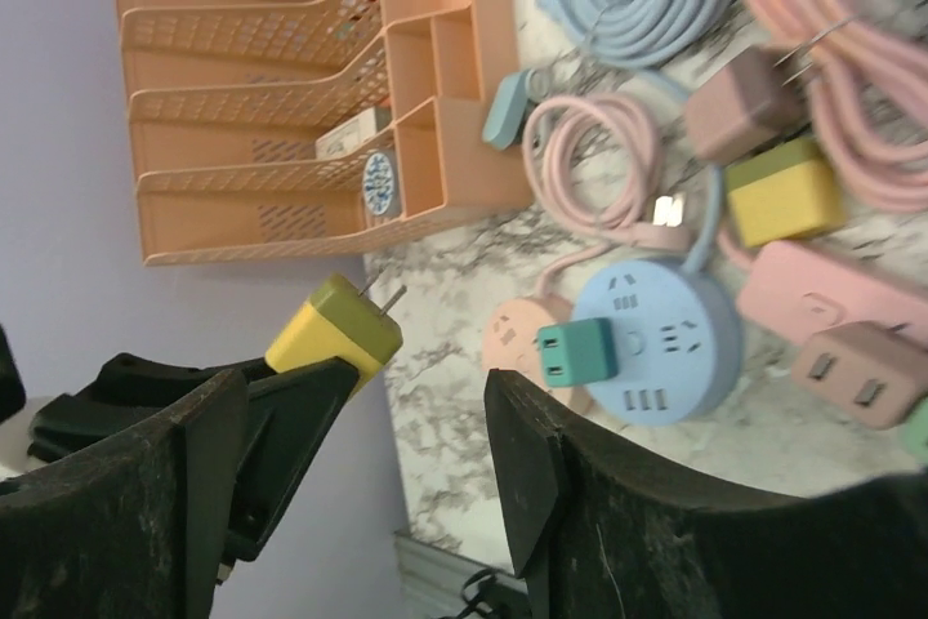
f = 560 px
Moving straight along its axis, the tool tip reaches the level of the plug @ column 861, row 368 after 3.8 centimeters.
In the left-right direction, the brown adapter @ column 744, row 108 is displaced from the claw by 18.0 centimeters right.
From the end effector fingertips to the pink power strip @ column 812, row 290 it is 24.1 centimeters.
